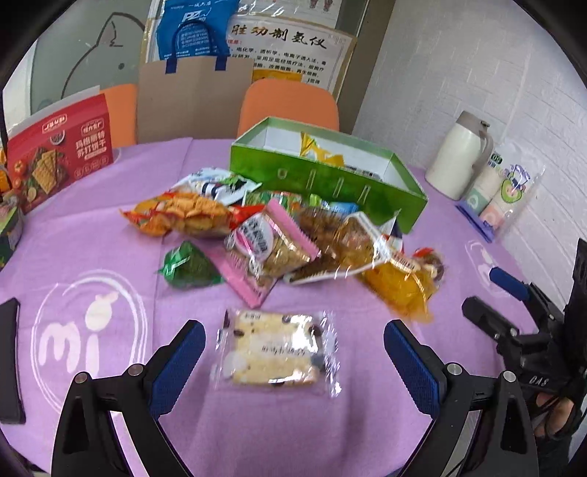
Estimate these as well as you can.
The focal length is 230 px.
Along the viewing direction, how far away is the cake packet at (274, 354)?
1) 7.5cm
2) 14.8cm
2) 14.8cm
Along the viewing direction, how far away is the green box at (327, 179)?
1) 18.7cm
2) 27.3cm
2) 27.3cm
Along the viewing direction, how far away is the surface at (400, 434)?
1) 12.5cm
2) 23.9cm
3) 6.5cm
1) 12.5cm
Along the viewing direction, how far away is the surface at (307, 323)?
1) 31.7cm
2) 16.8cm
2) 16.8cm
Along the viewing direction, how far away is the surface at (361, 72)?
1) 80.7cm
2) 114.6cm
1) 80.7cm
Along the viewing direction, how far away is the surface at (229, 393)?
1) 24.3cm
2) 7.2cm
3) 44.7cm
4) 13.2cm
4) 13.2cm
